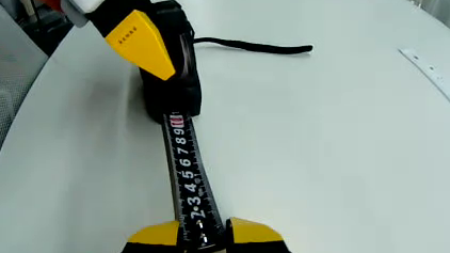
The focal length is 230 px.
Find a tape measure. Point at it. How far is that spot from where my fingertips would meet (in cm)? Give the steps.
Where the fingertips would meet: pixel (215, 215), depth: about 12.5 cm
Tape measure: pixel (203, 228), depth: about 11.1 cm
Forward = object depth - fingertip depth = 11.1 - 12.5 = -1.4 cm
Right of the fingertips: about -0.7 cm
Down from the fingertips: about 0.1 cm
Straight-line distance = sqrt(forward^2 + right^2 + down^2) = sqrt((-1.4)^2 + (-0.7)^2 + 0.1^2) = 1.6 cm
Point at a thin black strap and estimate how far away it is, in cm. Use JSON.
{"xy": [255, 47], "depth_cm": 26.1}
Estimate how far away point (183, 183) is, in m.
0.131
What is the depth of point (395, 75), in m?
0.220
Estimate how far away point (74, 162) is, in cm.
16.6
